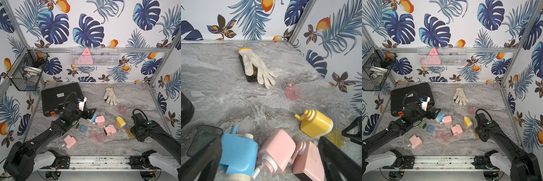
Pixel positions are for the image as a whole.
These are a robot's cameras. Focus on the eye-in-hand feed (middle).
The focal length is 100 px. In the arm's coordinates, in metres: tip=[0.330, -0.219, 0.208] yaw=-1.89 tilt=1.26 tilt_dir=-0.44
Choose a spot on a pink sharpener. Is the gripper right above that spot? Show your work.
Pink sharpener: at (276, 152)
Going straight down, the gripper lands at: (242, 165)
Error right in the picture ≈ 0.060 m
Error up in the picture ≈ 0.021 m
Picture right, in the arm's axes = (cos(yaw), sin(yaw)) = (cos(-1.89), sin(-1.89)) = (-0.314, -0.949)
Picture up, in the arm's axes = (-sin(yaw), cos(yaw)) = (0.949, -0.314)
Move = error right × picture right + error up × picture up = 0.060 × (-0.314, -0.949) + 0.021 × (0.949, -0.314) = (0.001, -0.064) m
Goal = tip + move = (0.330, -0.219) + (0.001, -0.064) = (0.331, -0.283) m
Length of the move = √(0.001² + (-0.064)²) = 0.064 m
Lined up (within 0.02 m)? 0.064 ≥ 0.02, so no
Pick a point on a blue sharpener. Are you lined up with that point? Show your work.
Blue sharpener: at (237, 153)
Going straight down, the gripper lands at: (242, 165)
Error right in the picture ≈ -0.014 m
Error up in the picture ≈ 0.017 m
Picture right, in the arm's axes = (cos(yaw), sin(yaw)) = (cos(-1.89), sin(-1.89)) = (-0.314, -0.949)
Picture up, in the arm's axes = (-sin(yaw), cos(yaw)) = (0.949, -0.314)
Move = error right × picture right + error up × picture up = -0.014 × (-0.314, -0.949) + 0.017 × (0.949, -0.314) = (0.021, 0.008) m
Goal = tip + move = (0.330, -0.219) + (0.021, 0.008) = (0.351, -0.211) m
Length of the move = √(0.021² + 0.008²) = 0.022 m
Lined up (within 0.02 m)? 0.022 ≥ 0.02, so no
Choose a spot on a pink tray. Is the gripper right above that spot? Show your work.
Pink tray: at (293, 91)
Going straight down, the gripper lands at: (242, 165)
Error right in the picture ≈ 0.182 m
Error up in the picture ≈ 0.263 m
Picture right, in the arm's axes = (cos(yaw), sin(yaw)) = (cos(-1.89), sin(-1.89)) = (-0.314, -0.949)
Picture up, in the arm's axes = (-sin(yaw), cos(yaw)) = (0.949, -0.314)
Move = error right × picture right + error up × picture up = 0.182 × (-0.314, -0.949) + 0.263 × (0.949, -0.314) = (0.192, -0.255) m
Goal = tip + move = (0.330, -0.219) + (0.192, -0.255) = (0.522, -0.474) m
Length of the move = √(0.192² + (-0.255)²) = 0.319 m
Lined up (within 0.02 m)? 0.319 ≥ 0.02, so no
